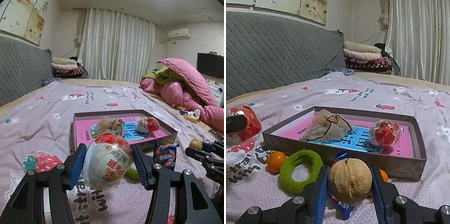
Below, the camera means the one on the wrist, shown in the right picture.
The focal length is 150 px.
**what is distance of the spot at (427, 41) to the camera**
Around 2.198 m.

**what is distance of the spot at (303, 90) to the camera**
Around 0.789 m.

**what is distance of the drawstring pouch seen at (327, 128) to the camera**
Around 0.315 m.

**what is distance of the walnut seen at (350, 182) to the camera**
Around 0.092 m.

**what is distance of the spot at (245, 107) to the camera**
Around 0.185 m.

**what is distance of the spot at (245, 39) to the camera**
Around 0.737 m.

